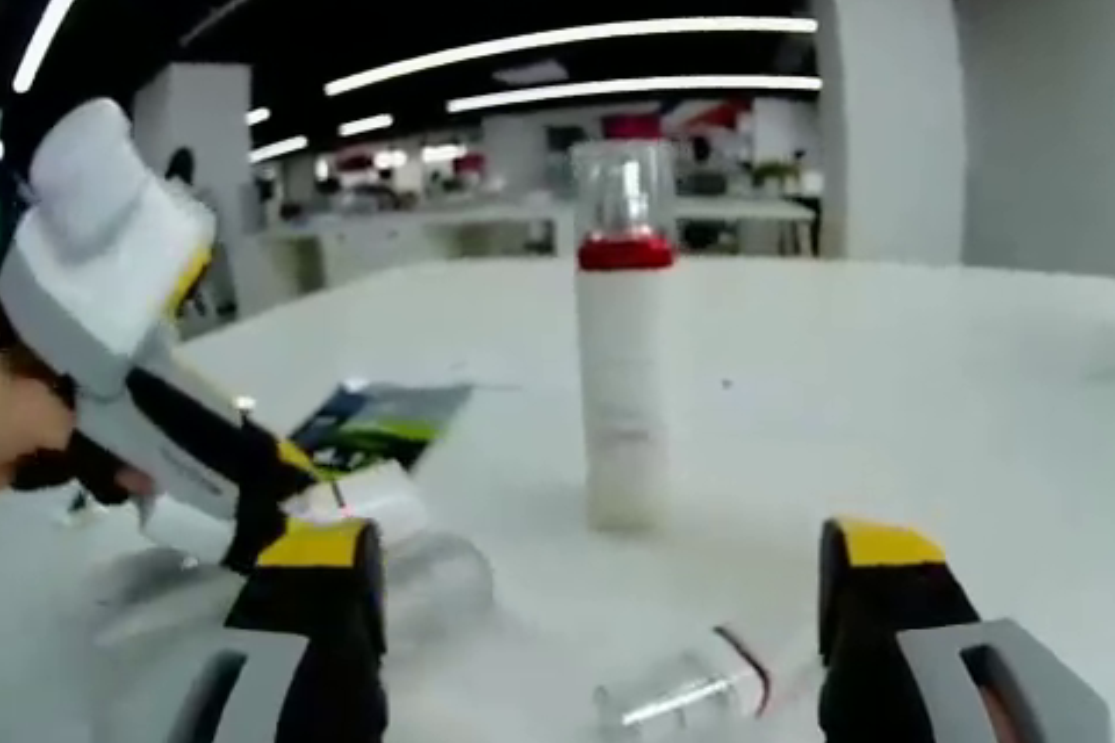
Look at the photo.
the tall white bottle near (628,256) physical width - 36 mm
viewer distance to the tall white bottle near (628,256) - 181 mm
